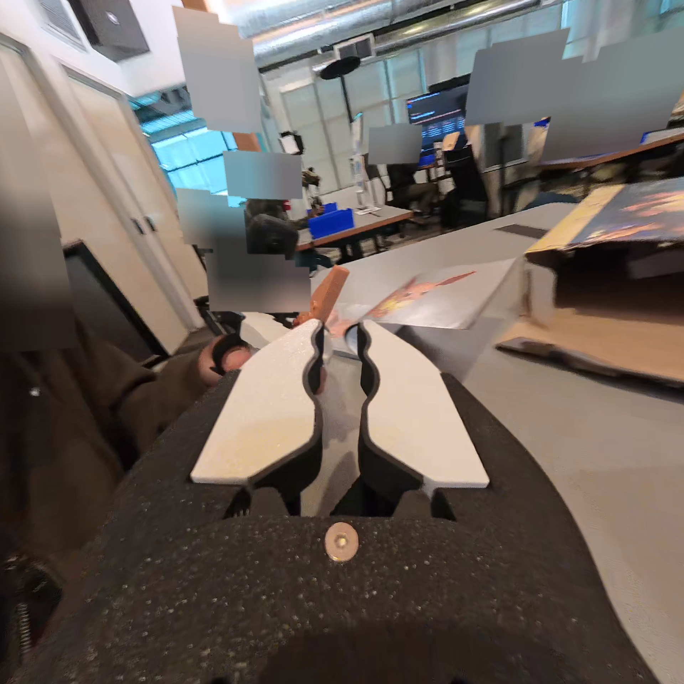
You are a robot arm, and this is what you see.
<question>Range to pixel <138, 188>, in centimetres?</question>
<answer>302.3 cm</answer>
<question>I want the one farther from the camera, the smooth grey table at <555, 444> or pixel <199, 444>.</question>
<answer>the smooth grey table at <555, 444></answer>
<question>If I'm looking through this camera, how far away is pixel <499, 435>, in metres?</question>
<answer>0.075 m</answer>
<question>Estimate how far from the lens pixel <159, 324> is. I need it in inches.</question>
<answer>107.4 in</answer>
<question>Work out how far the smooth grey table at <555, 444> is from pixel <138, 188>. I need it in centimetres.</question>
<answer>400.8 cm</answer>
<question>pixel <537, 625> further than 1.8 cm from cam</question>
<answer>yes</answer>
